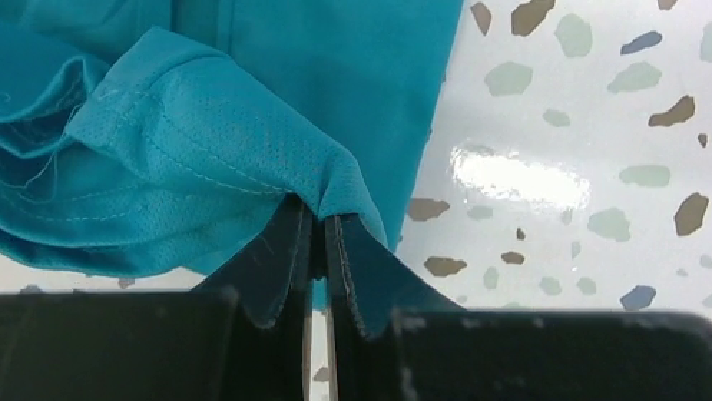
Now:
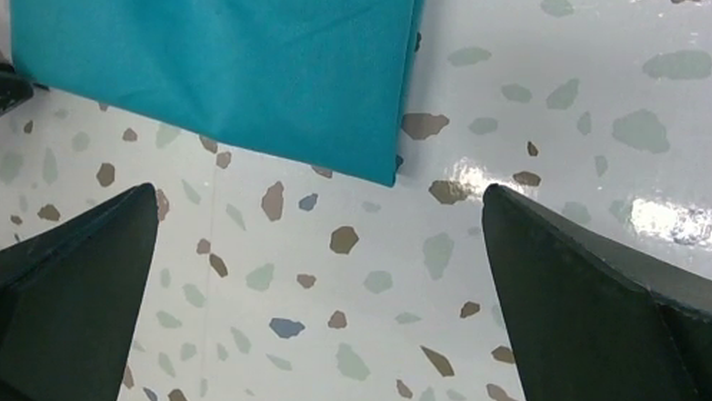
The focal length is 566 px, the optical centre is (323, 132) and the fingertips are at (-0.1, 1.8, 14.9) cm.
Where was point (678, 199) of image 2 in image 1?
[630, 278]
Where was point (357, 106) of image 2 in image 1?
[371, 195]
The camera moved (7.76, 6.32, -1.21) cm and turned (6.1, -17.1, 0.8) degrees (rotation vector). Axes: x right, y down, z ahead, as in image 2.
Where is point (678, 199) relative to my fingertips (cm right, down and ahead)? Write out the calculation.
In image 1: (630, 278)
Lens distortion: small
Without the rotation = (630, 278) rotated by (-6.1, 17.1, -0.8) degrees = (925, 386)
Parallax in x = 925 - 678 = 247 px
Pixels from centre = 925 - 323 = 602 px
Depth = (focal length · move right - pixels from centre · move ahead) / parallax = (566 · 7.76 - 602 · (-1.21)) / 247 = (4392.16 - (-728.42)) / 247 = 5120.58 / 247 = 20.7 cm
Right of the camera ≈ 13.2 cm
Down from the camera ≈ 2.5 cm
Offset = (right, down, depth) - fingertips = (13.2, 2.5, 20.7) - (-0.1, 1.8, 14.9) = (13.3, 0.7, 5.8) cm
Between the fingers? no
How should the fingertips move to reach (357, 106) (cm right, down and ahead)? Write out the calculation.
In image 1: (371, 195)
Lens distortion: small
Without the rotation = (371, 195) rotated by (-6.1, 17.1, -0.8) degrees = (555, 263)
Parallax in x = 555 - 357 = 198 px
Pixels from centre = 555 - 323 = 232 px
Depth = (focal length · move right - pixels from centre · move ahead) / parallax = (566 · 7.76 - 232 · (-1.21)) / 198 = (4392.16 - (-280.72)) / 198 = 4672.88 / 198 = 23.6 cm
Right of the camera = (x - centre x) · depth / focal length = (357 - 323) · 23.6 / 566 = 1.4 cm
Down from the camera = (y - centre y) · depth / focal length = (106 - 132) · 23.6 / 566 = -1.1 cm
Offset = (right, down, depth) - fingertips = (1.4, -1.1, 23.6) - (-0.1, 1.8, 14.9) = (1.5, -2.9, 8.7) cm
Between the fingers? no
